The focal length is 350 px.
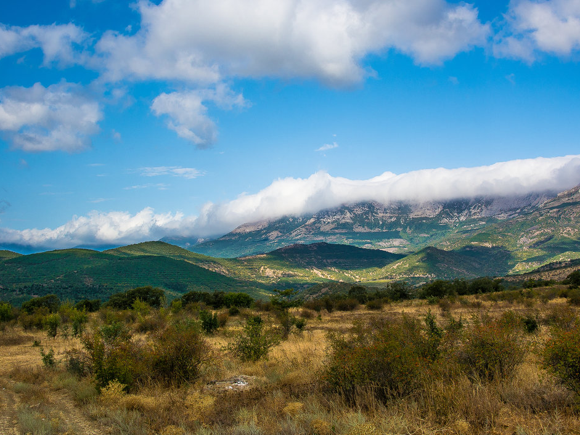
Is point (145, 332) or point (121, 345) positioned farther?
point (145, 332)

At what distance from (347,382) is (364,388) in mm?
484

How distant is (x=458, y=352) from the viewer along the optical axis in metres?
9.20

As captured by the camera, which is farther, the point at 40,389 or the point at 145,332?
the point at 145,332

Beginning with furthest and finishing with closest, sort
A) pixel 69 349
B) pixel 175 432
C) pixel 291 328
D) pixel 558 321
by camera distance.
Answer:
pixel 291 328
pixel 69 349
pixel 558 321
pixel 175 432

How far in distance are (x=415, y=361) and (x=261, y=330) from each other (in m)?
9.91

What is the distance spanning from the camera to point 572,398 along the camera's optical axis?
633 centimetres

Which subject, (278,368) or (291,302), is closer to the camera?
(278,368)

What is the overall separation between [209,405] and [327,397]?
2949mm

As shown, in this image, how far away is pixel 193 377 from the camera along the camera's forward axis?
38.3 feet

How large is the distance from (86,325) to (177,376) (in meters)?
26.6

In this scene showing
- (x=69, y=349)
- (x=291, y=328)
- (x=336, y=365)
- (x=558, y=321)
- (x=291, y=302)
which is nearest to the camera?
(x=336, y=365)

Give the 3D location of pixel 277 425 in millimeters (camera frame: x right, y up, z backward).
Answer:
(-247, -4237, -7045)

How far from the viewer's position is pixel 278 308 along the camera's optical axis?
34139 millimetres

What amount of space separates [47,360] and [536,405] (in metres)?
18.0

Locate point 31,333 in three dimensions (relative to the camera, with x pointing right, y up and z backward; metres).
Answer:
(-22.16, -10.05, -31.10)

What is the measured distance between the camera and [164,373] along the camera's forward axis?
11.6 metres

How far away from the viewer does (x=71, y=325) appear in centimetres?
3181

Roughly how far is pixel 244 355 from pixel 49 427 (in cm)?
797

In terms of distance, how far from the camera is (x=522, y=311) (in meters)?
27.5

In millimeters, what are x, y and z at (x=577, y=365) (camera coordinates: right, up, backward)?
(5465, -2837, -6310)

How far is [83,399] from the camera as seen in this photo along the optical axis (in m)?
10.7

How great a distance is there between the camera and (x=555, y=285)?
2137 inches
